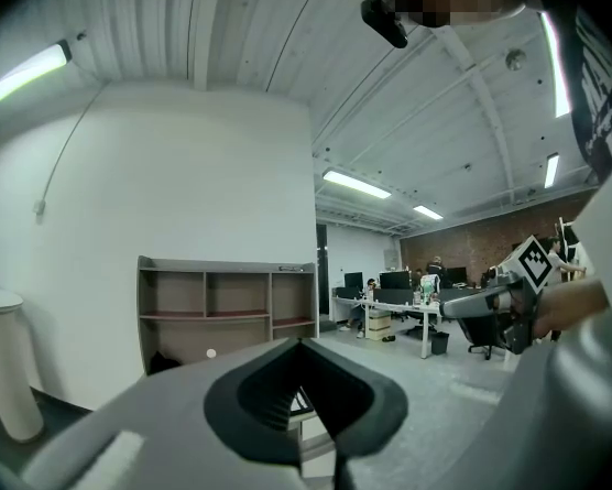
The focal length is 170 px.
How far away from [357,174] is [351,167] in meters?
0.21

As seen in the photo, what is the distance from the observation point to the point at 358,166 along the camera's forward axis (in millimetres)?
2370

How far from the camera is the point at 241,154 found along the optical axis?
3.174ft

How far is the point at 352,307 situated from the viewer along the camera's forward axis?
3.61 meters

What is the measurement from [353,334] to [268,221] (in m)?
3.21

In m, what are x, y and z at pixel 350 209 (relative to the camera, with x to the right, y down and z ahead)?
(0.957, -0.761, 3.489)

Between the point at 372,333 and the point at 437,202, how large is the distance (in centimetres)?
325.2

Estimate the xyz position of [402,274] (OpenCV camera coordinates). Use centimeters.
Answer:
(151.7, 44.9, 238.9)

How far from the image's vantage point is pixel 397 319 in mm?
3823

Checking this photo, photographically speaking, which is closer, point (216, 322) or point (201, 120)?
point (216, 322)

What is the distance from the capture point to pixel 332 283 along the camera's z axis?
3.96 meters

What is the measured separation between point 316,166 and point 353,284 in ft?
8.05

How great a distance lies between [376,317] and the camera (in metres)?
2.74

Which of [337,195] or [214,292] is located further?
[337,195]

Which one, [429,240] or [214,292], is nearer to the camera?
[214,292]

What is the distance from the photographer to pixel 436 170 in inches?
88.36

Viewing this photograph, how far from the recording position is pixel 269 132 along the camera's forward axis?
3.605 feet

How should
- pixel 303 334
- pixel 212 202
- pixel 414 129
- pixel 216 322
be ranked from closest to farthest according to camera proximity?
1. pixel 216 322
2. pixel 212 202
3. pixel 303 334
4. pixel 414 129

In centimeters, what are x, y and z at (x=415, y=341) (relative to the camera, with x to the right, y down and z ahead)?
(192.5, 164.3, 231.9)

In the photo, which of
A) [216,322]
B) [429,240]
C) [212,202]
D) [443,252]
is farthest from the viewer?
[429,240]

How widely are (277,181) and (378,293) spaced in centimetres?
255.3

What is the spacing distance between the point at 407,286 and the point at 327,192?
2111 millimetres

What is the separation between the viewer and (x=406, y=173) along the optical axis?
243.6 cm
